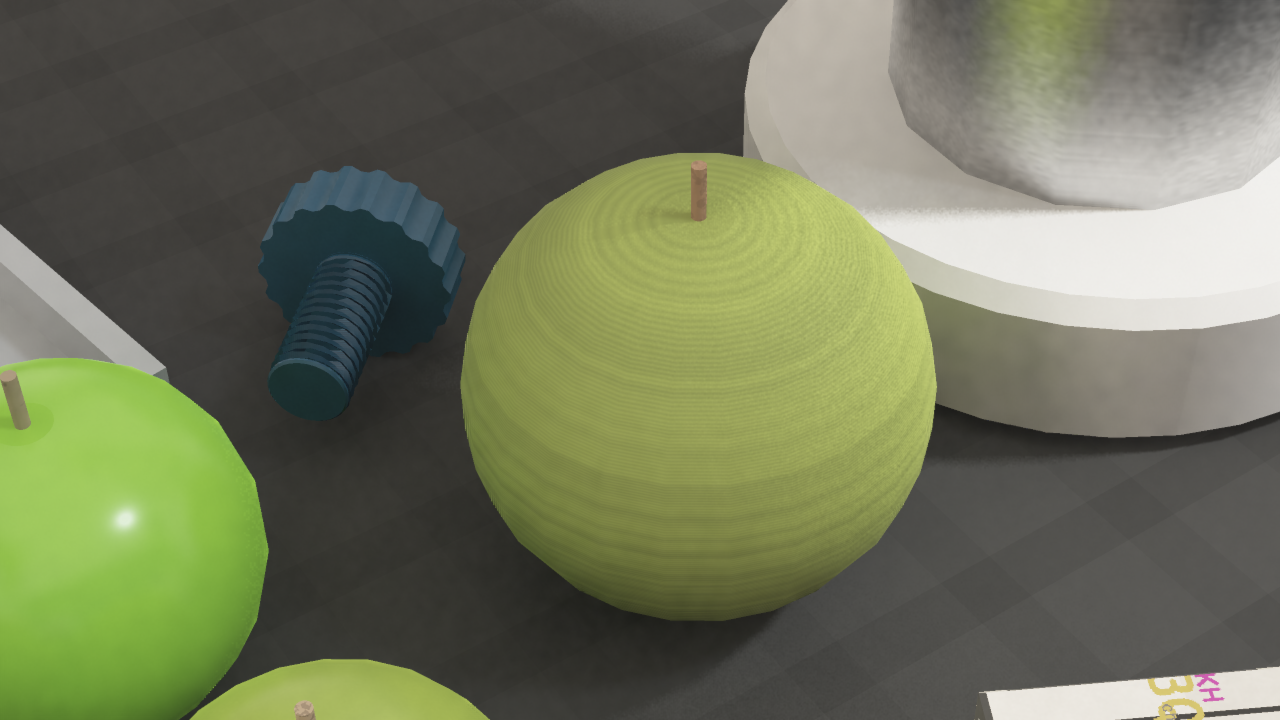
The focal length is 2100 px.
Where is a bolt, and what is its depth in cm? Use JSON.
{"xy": [353, 282], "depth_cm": 39.6}
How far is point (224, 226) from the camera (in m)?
0.450
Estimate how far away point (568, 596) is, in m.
0.373
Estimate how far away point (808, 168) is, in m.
0.405
